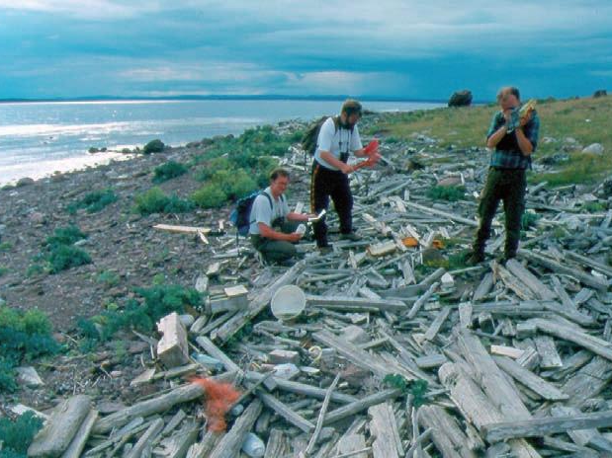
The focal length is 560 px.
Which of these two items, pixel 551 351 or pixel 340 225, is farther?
pixel 340 225

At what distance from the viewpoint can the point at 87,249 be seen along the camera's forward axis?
13.1 metres

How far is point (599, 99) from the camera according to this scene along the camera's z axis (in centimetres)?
4602

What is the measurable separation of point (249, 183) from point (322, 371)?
1017cm

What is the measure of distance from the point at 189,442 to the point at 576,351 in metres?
4.60

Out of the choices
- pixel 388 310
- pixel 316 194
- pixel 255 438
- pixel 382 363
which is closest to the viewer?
pixel 255 438

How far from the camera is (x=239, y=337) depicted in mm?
7460

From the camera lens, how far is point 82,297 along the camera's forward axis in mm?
9458

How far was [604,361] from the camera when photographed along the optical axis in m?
6.35

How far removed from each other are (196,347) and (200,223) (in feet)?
22.7

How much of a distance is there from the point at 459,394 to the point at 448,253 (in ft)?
15.2

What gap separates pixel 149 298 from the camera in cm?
826

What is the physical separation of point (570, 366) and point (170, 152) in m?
33.0

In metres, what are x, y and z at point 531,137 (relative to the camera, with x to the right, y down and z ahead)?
(3.14, -1.28, 7.84)

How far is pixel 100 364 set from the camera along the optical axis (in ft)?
23.1

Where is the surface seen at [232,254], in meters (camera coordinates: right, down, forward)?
(-1.42, 0.49, 10.90)

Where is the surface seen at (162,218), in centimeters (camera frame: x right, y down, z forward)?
(-370, -27, 1451)

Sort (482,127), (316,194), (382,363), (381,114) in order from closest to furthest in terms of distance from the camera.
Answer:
(382,363) < (316,194) < (482,127) < (381,114)

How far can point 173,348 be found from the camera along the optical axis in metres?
6.65

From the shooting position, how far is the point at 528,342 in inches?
275

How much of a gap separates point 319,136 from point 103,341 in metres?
4.61

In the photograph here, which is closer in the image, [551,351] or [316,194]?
[551,351]

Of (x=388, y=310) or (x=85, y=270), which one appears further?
(x=85, y=270)
